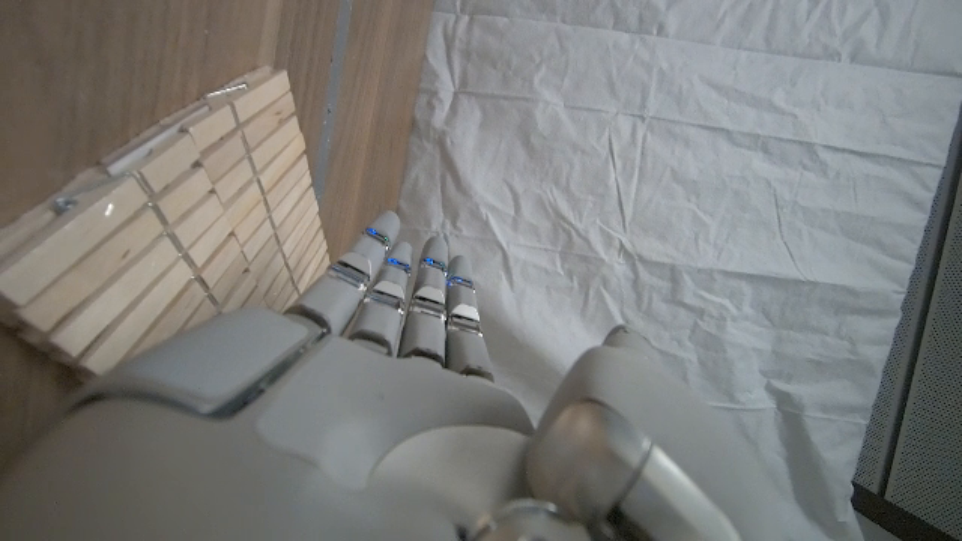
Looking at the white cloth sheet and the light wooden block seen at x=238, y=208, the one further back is the white cloth sheet.
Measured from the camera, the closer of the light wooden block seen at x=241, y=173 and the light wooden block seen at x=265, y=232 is the light wooden block seen at x=241, y=173.
